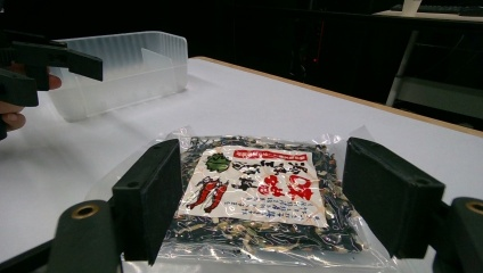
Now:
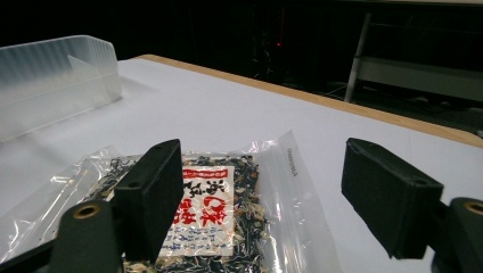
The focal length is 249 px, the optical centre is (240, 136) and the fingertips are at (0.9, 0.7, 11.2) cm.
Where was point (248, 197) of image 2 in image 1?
[331, 180]
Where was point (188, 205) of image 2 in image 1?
[274, 180]
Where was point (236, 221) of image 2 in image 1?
[324, 198]
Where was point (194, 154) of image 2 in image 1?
[269, 139]
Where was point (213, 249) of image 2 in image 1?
[307, 220]
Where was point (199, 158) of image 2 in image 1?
[275, 144]
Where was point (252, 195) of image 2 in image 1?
[334, 178]
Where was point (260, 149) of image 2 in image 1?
[332, 141]
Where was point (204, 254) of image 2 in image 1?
[299, 223]
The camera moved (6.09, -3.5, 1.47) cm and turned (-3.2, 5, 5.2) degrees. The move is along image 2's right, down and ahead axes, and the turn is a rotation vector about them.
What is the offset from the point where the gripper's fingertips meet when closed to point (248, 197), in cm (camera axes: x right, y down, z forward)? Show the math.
In image 1: (331, 180)
Lens distortion: small
Corrected for the turn = (331, 180) rotated by (3.2, -5, -5.2) degrees = (309, 158)
Parallax in x = 309 − 248 = 61 px
Pixels from centre = 309 − 240 = 69 px
Depth = (focal length × move right − pixels from centre × move ahead) / parallax = (249 × 6.09 − 69 × 1.47) / 61 = (1516.41 − 101.43) / 61 = 1414.98 / 61 = 23.2 cm
Right of the camera = (x − centre x) × depth / focal length = (248 − 240) × 23.2 / 249 = 0.7 cm
Down from the camera = (y − centre y) × depth / focal length = (197 − 136) × 23.2 / 249 = 5.7 cm
Offset = (right, down, depth) − fingertips = (0.7, 5.7, 23.2) − (0.9, 0.7, 11.2) = (-0.2, 5.0, 12.0) cm
Between the fingers? no
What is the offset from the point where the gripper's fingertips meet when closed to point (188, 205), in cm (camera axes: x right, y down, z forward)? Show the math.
In image 1: (274, 180)
Lens distortion: small
Corrected for the turn = (274, 180) rotated by (3.2, -5, -5.2) degrees = (255, 163)
Parallax in x = 255 − 188 = 67 px
Pixels from centre = 255 − 240 = 15 px
Depth = (focal length × move right − pixels from centre × move ahead) / parallax = (249 × 6.09 − 15 × 1.47) / 67 = (1516.41 − 22.05) / 67 = 1494.36 / 67 = 22.3 cm
Right of the camera = (x − centre x) × depth / focal length = (188 − 240) × 22.3 / 249 = -4.7 cm
Down from the camera = (y − centre y) × depth / focal length = (205 − 136) × 22.3 / 249 = 6.2 cm
Offset = (right, down, depth) − fingertips = (-4.7, 6.2, 22.3) − (0.9, 0.7, 11.2) = (-5.6, 5.5, 11.1) cm
Between the fingers? no
